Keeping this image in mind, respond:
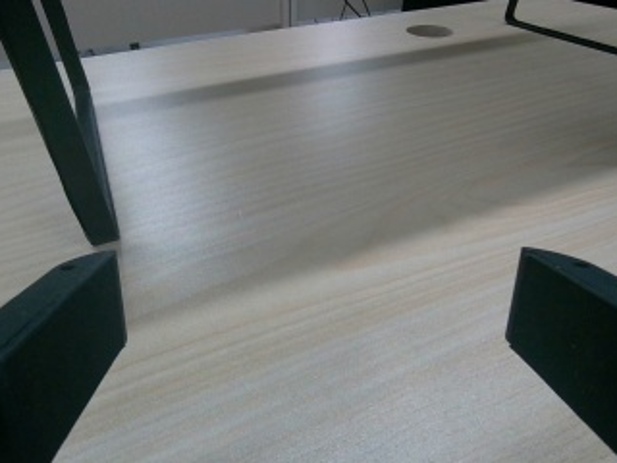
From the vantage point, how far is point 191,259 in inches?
9.79

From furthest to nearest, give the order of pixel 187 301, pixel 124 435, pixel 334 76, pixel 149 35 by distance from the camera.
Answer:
pixel 149 35 > pixel 334 76 > pixel 187 301 > pixel 124 435

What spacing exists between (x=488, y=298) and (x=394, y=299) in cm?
5.2

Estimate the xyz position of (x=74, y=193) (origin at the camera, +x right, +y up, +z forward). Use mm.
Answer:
(-132, 21, 226)

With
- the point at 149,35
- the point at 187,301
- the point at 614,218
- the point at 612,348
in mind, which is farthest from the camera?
the point at 149,35

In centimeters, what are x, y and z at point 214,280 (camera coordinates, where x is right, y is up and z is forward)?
(-5.4, -2.8, 23.6)

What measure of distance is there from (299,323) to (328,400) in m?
0.044

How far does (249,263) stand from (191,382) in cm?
8.2

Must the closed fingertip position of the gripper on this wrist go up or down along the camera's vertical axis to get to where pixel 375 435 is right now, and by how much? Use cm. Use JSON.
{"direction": "down", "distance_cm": 7.7}

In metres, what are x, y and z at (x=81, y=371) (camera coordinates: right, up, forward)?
(-0.042, -0.026, 0.075)

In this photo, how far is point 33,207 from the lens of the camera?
28.8 cm

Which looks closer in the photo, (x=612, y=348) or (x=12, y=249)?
(x=612, y=348)

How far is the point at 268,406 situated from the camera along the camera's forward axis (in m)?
0.180

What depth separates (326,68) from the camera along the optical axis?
20.29 inches

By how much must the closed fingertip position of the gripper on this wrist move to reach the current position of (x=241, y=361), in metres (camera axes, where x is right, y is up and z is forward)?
(-0.034, -0.055, 0.083)

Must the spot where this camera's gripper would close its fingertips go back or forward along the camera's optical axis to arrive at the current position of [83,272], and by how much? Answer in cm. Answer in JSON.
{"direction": "back", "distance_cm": 3.5}

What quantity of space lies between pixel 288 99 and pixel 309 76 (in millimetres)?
73

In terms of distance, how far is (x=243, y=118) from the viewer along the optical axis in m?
0.406

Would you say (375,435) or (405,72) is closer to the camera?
(375,435)

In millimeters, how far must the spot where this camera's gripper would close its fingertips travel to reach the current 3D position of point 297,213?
178

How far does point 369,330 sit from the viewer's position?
21.4 centimetres

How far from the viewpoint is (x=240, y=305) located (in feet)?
0.731

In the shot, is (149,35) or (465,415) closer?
(465,415)

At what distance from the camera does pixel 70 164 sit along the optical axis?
0.217 meters

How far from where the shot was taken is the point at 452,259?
0.258 metres

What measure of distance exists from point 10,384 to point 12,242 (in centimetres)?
25.0

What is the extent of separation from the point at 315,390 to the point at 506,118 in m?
0.346
